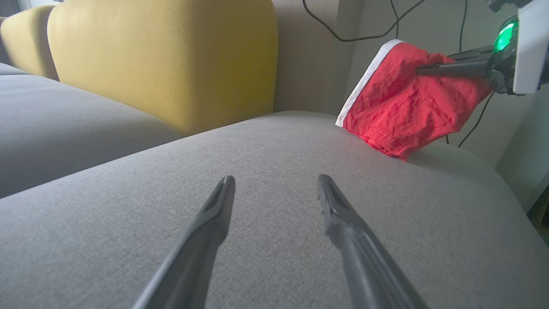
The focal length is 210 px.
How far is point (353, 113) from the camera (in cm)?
36.3
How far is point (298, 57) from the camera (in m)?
0.642
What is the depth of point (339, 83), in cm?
71.9
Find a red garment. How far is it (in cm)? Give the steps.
Pixel: (403, 111)
Edge pixels: (365, 73), (456, 132)
Size in pixels = sqrt((456 - 365)^2 + (132 - 73)^2) = 108 px
True size: about 15.1 cm
Distance from the camera = focal length * true size / size in pixels = 210 * 15.1 / 108 = 29.4 cm
